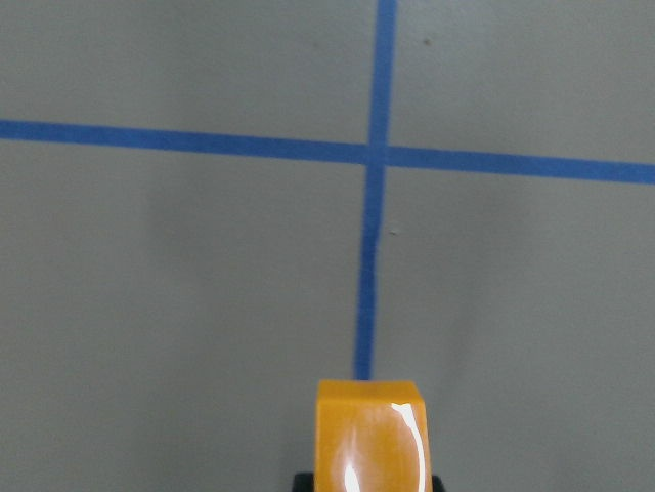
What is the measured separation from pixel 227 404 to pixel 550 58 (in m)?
0.241

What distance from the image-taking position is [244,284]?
24.5cm

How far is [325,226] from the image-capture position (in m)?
0.243

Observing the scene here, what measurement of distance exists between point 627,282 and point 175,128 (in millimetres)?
244

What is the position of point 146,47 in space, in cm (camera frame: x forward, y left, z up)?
(24.0, 9.2, 10.0)

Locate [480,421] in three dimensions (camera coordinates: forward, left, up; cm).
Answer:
(24.5, -7.9, -9.2)

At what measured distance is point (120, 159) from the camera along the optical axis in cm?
24.3

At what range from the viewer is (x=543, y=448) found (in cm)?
24.5

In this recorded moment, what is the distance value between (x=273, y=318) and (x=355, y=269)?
49 millimetres

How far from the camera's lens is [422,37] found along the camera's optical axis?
238 millimetres

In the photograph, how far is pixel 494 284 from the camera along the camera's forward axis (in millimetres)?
242

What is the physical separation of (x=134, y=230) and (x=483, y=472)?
0.723 feet

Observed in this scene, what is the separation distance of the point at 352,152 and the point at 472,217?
2.74 inches

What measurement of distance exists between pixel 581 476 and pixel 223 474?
187 millimetres

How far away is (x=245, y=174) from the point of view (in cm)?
24.2

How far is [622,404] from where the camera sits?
0.243m

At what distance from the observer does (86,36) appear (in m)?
0.240

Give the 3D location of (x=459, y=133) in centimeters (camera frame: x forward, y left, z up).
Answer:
(24.0, -6.6, 5.6)
